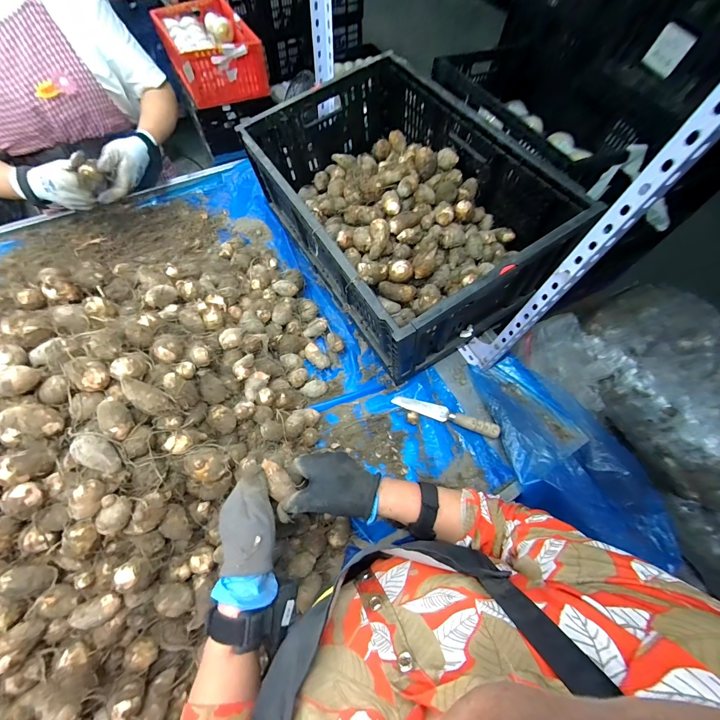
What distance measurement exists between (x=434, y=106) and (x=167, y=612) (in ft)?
3.370

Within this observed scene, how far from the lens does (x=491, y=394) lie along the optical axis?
0.631m

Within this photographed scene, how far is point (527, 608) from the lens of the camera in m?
0.213

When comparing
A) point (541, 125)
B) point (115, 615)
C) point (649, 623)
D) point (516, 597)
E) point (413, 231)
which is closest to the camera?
point (649, 623)

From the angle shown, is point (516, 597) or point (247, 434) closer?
point (516, 597)

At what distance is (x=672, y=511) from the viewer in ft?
3.280

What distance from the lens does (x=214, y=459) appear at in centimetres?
43.5

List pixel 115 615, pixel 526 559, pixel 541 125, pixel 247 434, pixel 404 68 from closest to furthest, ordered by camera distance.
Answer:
pixel 526 559 < pixel 115 615 < pixel 247 434 < pixel 404 68 < pixel 541 125

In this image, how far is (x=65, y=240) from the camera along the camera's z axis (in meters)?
0.783

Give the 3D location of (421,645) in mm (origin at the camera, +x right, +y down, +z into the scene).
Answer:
(44, 204, 223)

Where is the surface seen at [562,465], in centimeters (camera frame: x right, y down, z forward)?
(36.1, 18.7, 55.5)

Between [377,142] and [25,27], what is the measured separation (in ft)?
2.465

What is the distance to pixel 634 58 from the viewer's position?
102.4 centimetres

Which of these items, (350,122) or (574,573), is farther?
(350,122)

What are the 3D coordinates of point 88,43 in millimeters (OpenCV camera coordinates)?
(-588, -686, 676)

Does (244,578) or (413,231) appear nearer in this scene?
(244,578)

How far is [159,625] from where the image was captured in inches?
16.85

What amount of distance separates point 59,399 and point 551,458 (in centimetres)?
74.9

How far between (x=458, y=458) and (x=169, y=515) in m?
0.472

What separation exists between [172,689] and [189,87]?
103.32 inches

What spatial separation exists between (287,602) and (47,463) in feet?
1.096

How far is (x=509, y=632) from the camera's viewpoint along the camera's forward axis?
0.673ft

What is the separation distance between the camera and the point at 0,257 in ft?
2.517
